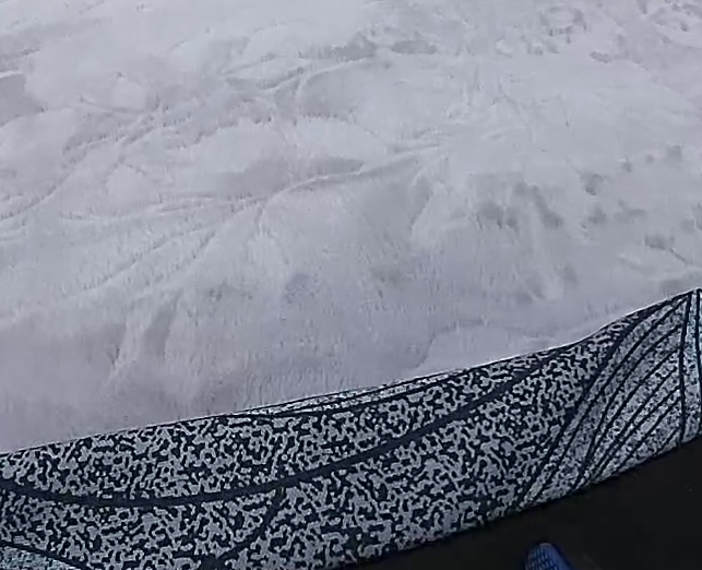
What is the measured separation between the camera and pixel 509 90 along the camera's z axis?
8.35 inches

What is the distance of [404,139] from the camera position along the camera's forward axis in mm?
190

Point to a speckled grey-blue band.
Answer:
(344, 474)

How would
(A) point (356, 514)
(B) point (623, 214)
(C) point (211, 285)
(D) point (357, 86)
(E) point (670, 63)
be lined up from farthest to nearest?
(E) point (670, 63) → (D) point (357, 86) → (B) point (623, 214) → (C) point (211, 285) → (A) point (356, 514)

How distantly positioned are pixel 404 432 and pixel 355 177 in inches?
3.27

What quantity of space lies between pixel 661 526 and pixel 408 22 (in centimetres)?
19.4

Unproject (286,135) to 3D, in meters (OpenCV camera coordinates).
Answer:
(-0.017, -0.042, 0.188)

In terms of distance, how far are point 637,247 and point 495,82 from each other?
77 mm

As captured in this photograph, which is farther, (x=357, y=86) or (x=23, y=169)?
(x=357, y=86)

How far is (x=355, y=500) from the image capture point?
0.348 feet

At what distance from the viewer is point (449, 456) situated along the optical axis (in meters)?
0.112

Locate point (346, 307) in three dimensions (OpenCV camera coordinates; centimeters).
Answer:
(-0.1, 0.5, 14.7)

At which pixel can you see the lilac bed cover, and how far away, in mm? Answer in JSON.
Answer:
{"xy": [235, 92], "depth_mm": 203}

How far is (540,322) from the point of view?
0.486 ft

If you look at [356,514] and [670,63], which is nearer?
[356,514]

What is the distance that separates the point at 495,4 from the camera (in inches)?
9.95

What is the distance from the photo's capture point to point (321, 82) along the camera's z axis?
0.207 metres

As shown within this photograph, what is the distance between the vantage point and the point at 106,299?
5.71 inches

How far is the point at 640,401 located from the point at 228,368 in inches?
3.26
